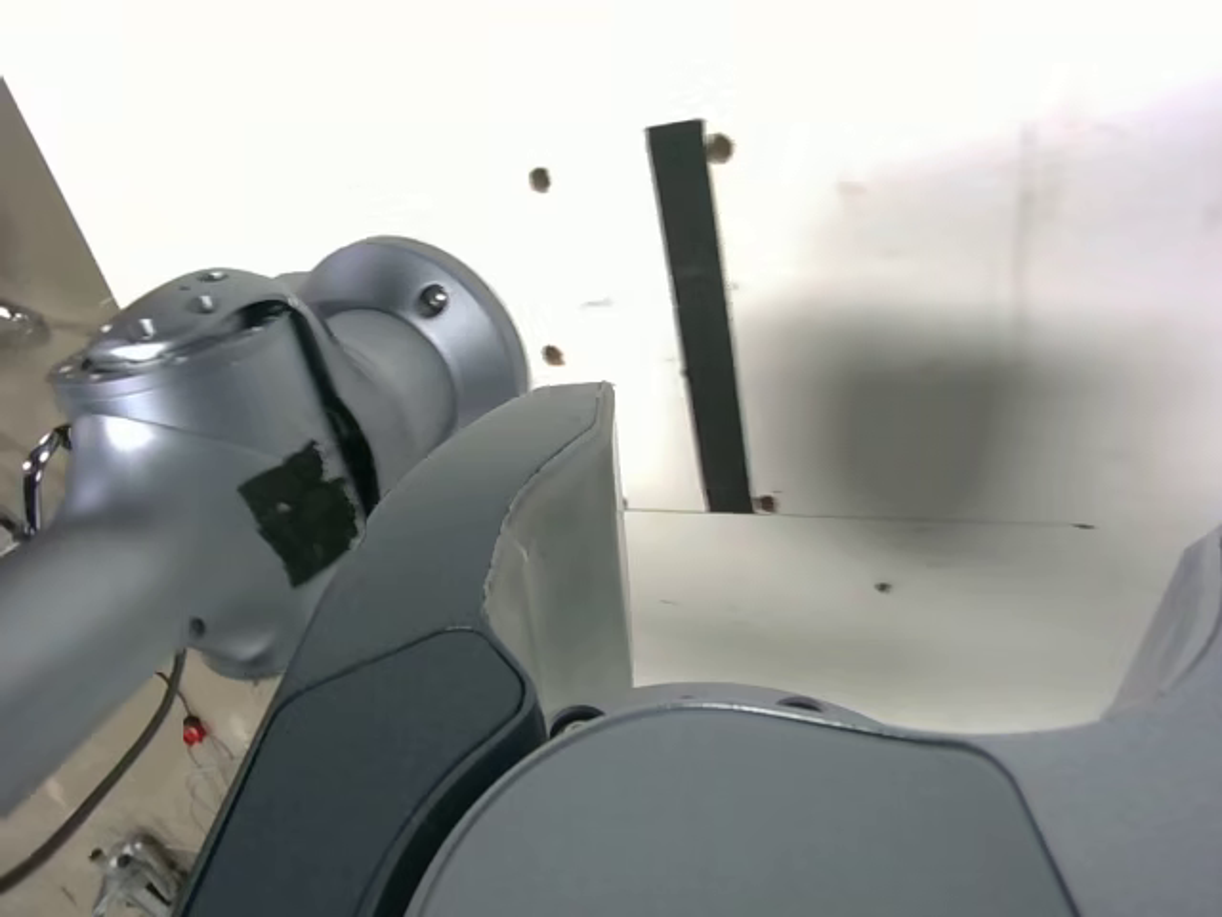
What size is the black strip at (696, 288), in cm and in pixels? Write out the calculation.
Physical size ≈ 14.8 cm
Opposite edges: (674, 125), (728, 511)
Size in the image = √((728 - 674)² + (511 - 125)²) = 390 px
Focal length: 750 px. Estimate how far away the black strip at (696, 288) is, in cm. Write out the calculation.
Distance from the camera = focal length × physical size / size in the image = 750 × 14.8 / 390 = 28.5 cm
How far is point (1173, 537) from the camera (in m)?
0.254
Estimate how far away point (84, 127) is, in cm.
31.4
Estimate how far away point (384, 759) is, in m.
0.063
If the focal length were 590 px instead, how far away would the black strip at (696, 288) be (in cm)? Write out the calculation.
Distance from the camera = focal length × physical size / size in the image = 590 × 14.8 / 390 = 22.4 cm
